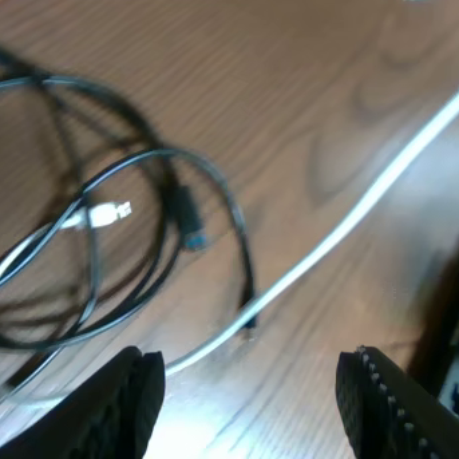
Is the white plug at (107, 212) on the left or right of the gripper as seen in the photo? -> left
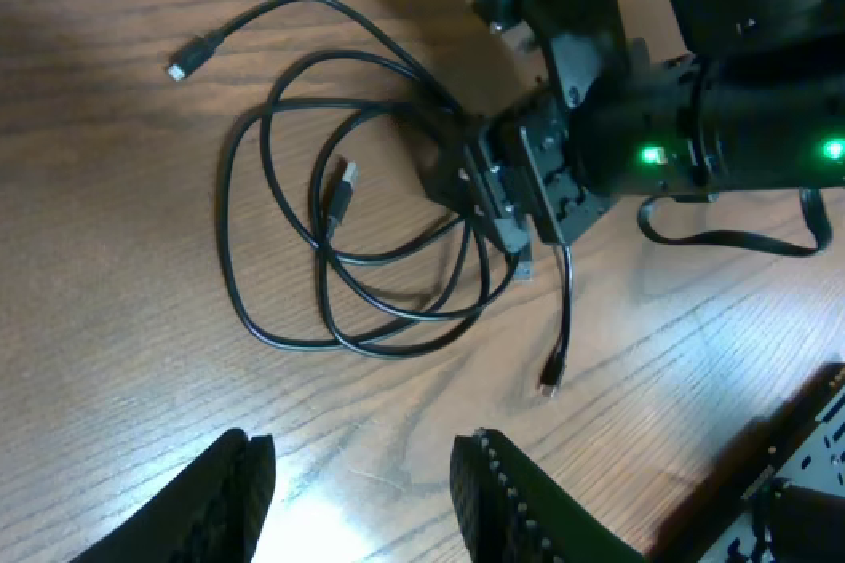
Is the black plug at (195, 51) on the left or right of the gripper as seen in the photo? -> left
